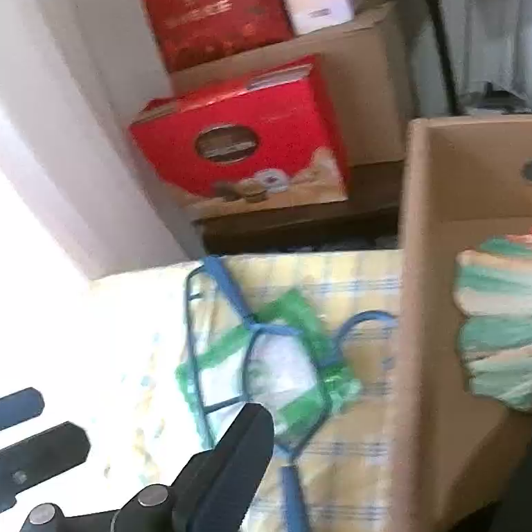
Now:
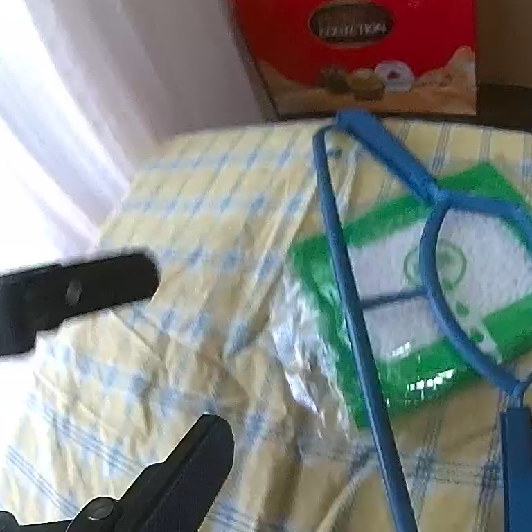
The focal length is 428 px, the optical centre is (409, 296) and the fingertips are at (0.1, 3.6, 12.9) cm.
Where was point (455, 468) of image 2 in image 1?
[270, 503]
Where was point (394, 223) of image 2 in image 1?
[231, 348]
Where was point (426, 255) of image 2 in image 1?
[242, 373]
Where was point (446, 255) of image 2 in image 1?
[255, 370]
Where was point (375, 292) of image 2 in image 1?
[218, 399]
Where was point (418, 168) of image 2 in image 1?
[243, 305]
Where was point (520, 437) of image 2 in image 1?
[290, 485]
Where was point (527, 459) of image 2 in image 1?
[294, 498]
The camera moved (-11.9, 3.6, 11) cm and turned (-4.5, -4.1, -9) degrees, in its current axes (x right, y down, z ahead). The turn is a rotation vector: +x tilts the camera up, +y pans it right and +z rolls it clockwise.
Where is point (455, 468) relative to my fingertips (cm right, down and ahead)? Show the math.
Same point in image 1: (270, 503)
Lens distortion: too large to triangulate
Estimated depth ≈ 17.3 cm
Right of the camera ≈ 2.0 cm
Down from the camera ≈ 7.4 cm
Offset = (right, down, depth) - fingertips = (2.0, 7.4, 17.3) - (0.1, 3.6, 12.9) = (1.9, 3.8, 4.4) cm
Between the fingers? no
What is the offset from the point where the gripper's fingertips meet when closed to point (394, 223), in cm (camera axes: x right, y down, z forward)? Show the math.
Same point in image 1: (231, 348)
Lens distortion: too large to triangulate
Estimated depth ≈ 23.8 cm
Right of the camera = (x - centre x) × depth / focal length = (394 - 409) × 23.8 / 428 = -0.8 cm
Down from the camera = (y - centre y) × depth / focal length = (223 - 296) × 23.8 / 428 = -4.1 cm
Offset = (right, down, depth) - fingertips = (-0.8, -4.1, 23.8) - (0.1, 3.6, 12.9) = (-0.9, -7.7, 10.9) cm
Between the fingers? no
